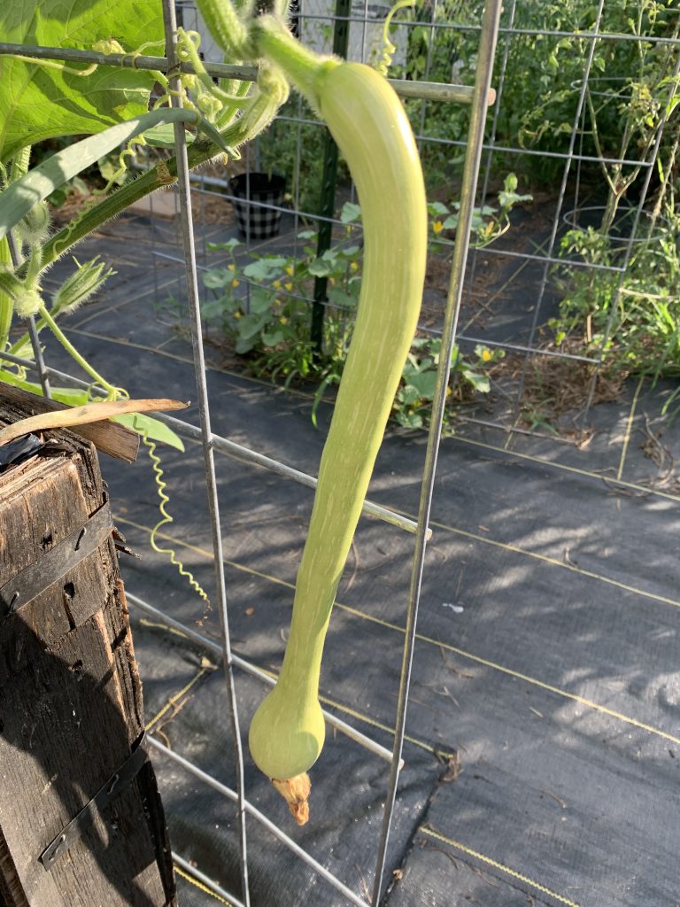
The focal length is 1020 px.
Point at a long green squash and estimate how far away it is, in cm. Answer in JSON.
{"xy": [358, 394], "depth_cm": 55.7}
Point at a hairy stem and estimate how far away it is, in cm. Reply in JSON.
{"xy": [122, 201], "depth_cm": 65.2}
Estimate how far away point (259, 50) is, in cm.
54.9
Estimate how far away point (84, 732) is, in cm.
71.3
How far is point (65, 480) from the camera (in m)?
0.646
